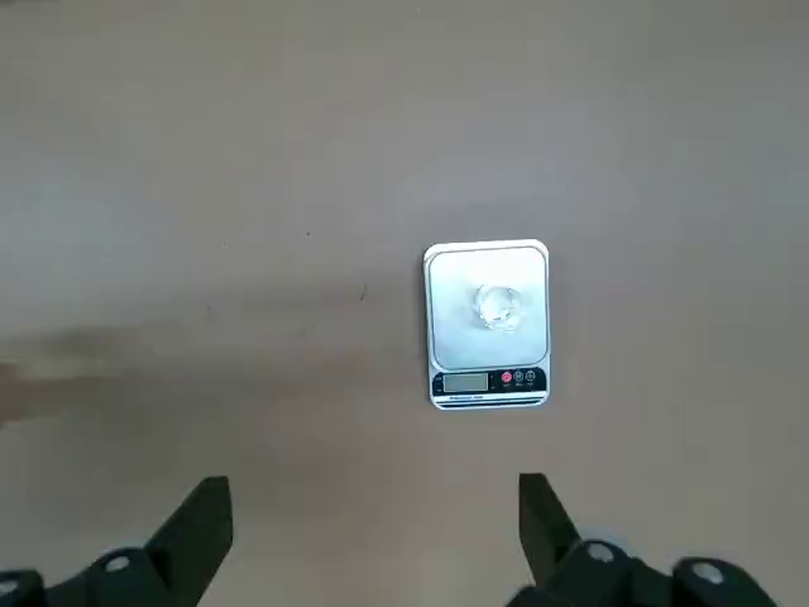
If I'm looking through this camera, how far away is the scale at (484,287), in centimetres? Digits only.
56.7

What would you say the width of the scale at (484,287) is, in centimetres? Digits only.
14.2

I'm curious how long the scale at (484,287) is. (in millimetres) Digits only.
203

